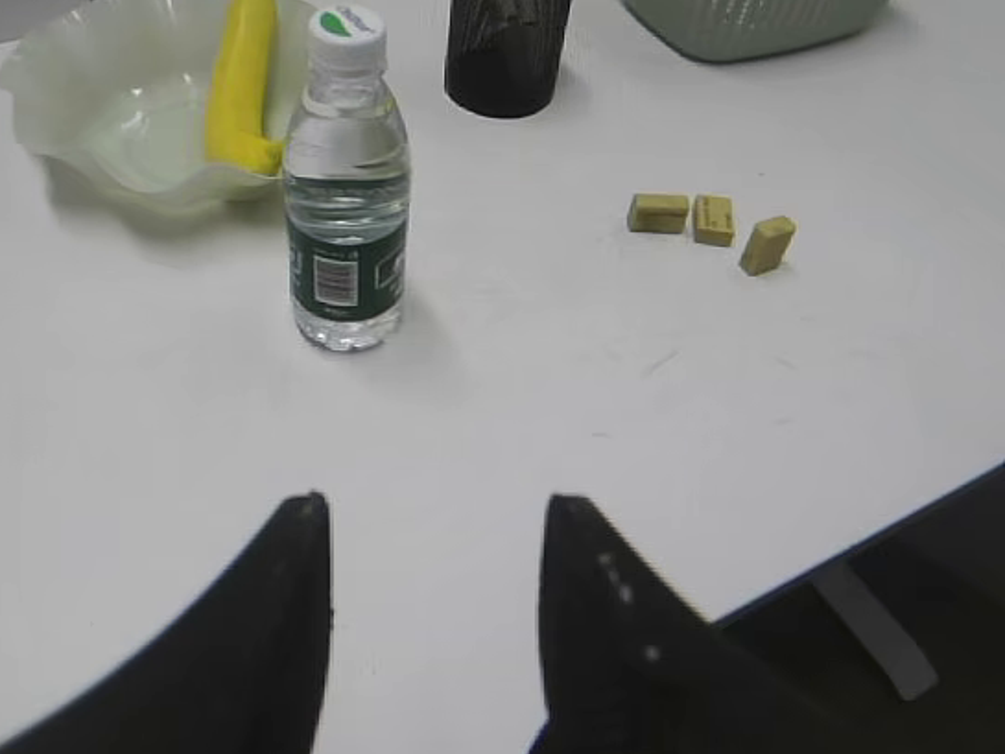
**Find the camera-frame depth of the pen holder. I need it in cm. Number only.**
57.0

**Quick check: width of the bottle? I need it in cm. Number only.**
5.6

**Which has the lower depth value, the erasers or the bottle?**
bottle

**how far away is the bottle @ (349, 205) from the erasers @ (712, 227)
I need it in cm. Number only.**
24.4

